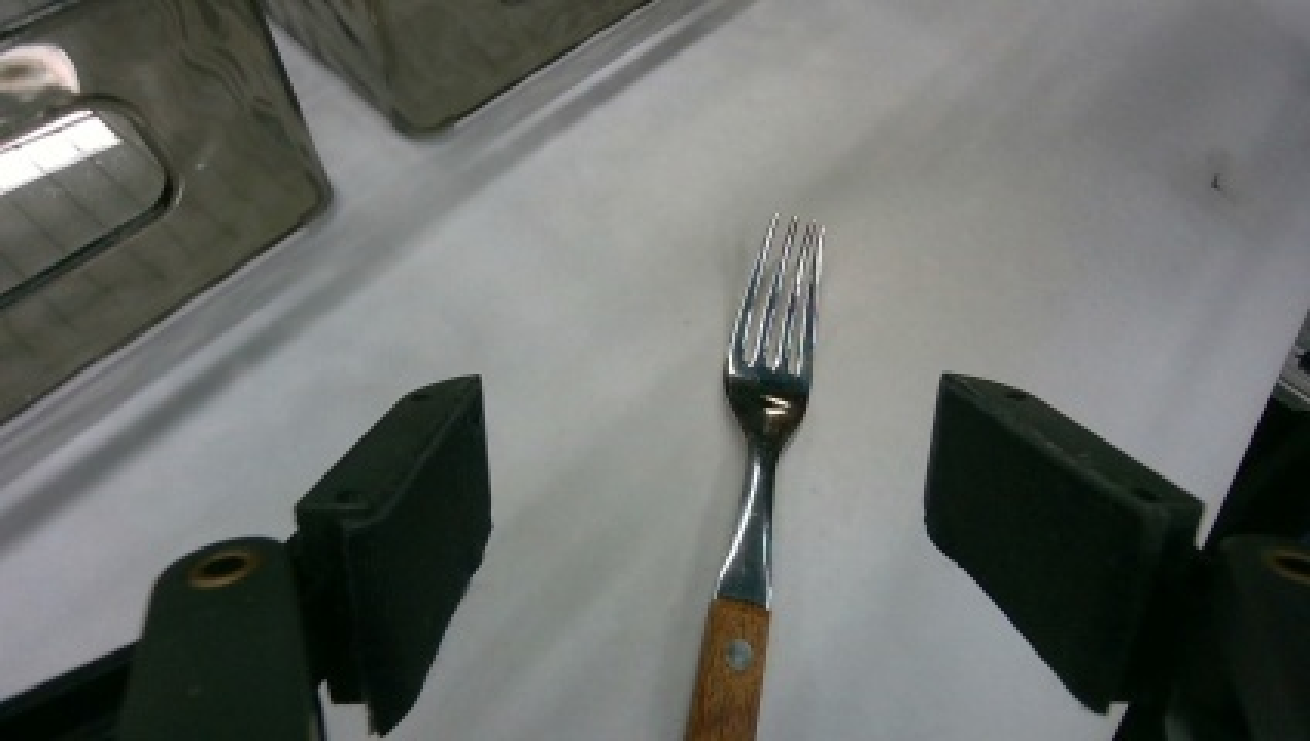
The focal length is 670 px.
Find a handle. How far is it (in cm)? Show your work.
Position in the image: (733, 643)
Edges: (699, 668), (760, 677)
Apparent size = sqrt((760 - 699)**2 + (677 - 668)**2) = 62 px
True size ~ 1.3 cm
Depth = focal length * true size / apparent size = 670 * 1.3 / 62 = 14.0 cm
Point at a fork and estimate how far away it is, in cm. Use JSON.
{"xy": [770, 347], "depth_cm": 18.7}
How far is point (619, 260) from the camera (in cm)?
19.4
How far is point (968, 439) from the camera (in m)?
0.090
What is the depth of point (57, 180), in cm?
12.3
